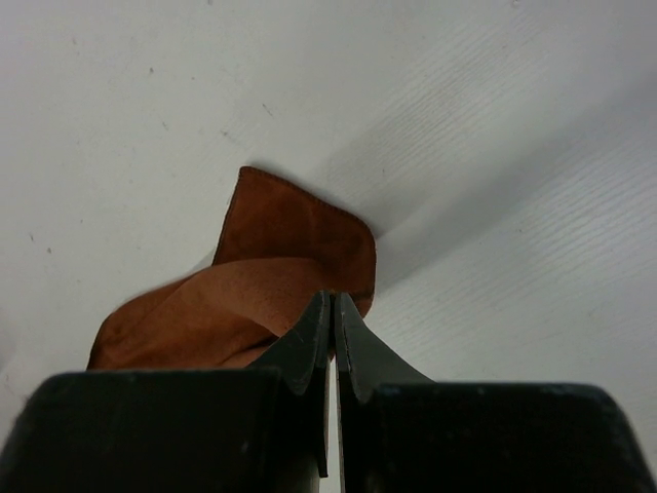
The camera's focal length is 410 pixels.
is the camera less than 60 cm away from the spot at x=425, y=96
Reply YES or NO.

YES

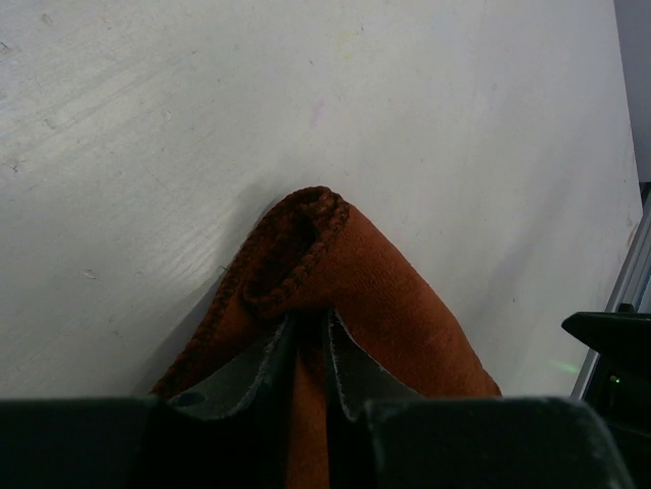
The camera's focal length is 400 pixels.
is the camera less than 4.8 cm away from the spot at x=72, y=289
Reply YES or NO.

NO

